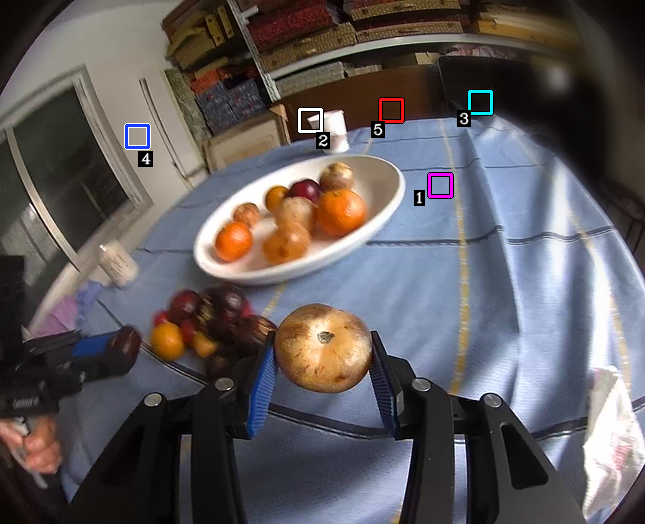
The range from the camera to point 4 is 0.997 m.
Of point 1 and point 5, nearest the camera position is point 1.
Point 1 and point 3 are 0.991 m apart.
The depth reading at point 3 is 0.746 m.
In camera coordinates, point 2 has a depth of 0.434 m.
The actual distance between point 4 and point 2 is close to 1.337 m.
